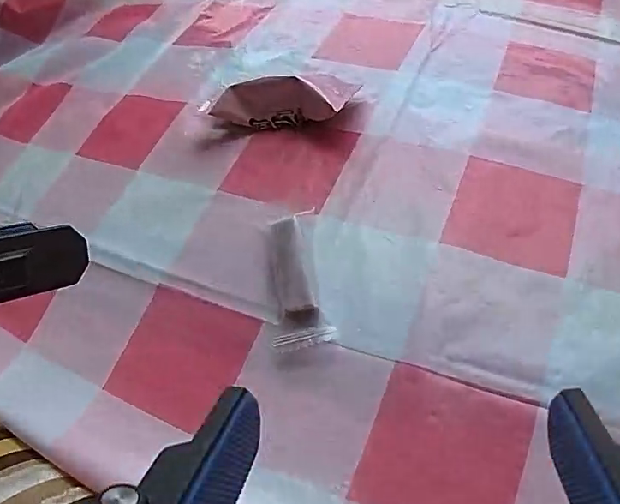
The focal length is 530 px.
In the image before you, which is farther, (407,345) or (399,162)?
(399,162)

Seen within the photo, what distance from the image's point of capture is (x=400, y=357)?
19.3 centimetres

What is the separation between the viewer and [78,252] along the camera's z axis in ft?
0.515

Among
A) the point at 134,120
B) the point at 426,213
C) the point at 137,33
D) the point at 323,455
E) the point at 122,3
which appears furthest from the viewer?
the point at 122,3

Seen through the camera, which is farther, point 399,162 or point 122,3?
point 122,3

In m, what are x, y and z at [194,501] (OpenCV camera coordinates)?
(-0.021, 0.041, 0.079)

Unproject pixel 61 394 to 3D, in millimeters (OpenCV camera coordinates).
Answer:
(-112, 61, 208)

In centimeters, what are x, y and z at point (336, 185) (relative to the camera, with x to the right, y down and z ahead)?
(1.2, -3.1, 24.7)

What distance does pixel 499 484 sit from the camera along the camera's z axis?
15.9 centimetres

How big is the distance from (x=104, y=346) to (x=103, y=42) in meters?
0.267

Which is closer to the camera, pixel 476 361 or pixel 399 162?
pixel 476 361

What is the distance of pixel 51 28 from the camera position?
41.1 centimetres

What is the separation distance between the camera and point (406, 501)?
0.533 ft

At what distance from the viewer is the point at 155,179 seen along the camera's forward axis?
272mm

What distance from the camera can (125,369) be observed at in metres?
0.213

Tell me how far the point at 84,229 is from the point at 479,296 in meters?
0.200

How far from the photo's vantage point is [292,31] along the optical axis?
1.086 ft

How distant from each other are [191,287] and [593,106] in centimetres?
22.7

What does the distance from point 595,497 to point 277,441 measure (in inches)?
5.01

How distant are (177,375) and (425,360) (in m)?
0.099

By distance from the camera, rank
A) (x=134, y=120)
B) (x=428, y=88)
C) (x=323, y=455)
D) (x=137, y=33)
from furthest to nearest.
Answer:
(x=137, y=33) > (x=134, y=120) > (x=428, y=88) > (x=323, y=455)

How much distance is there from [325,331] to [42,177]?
21.0 centimetres

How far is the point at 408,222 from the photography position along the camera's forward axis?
22.7 cm
